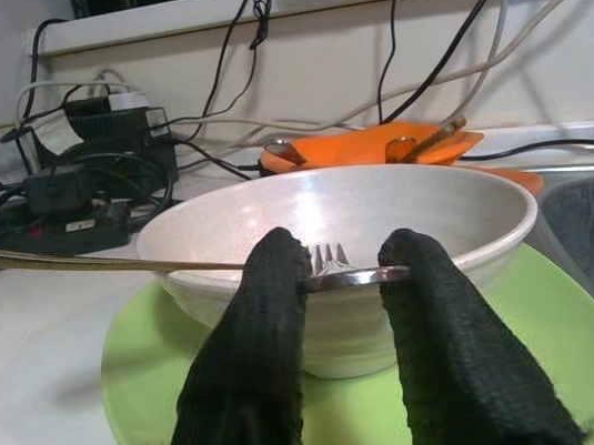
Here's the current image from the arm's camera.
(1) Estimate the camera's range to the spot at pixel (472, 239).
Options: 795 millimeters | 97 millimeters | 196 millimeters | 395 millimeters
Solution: 196 millimeters
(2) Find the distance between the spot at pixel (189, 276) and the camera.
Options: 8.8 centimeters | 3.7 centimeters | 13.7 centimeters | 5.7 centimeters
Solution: 13.7 centimeters
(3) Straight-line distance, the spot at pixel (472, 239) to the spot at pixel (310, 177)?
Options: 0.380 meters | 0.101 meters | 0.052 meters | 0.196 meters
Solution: 0.101 meters
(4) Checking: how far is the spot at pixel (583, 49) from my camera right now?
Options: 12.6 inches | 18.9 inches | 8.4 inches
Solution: 18.9 inches
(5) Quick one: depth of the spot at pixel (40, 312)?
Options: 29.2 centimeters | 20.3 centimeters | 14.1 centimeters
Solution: 29.2 centimeters
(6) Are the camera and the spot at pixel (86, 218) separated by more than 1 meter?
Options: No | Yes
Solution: No
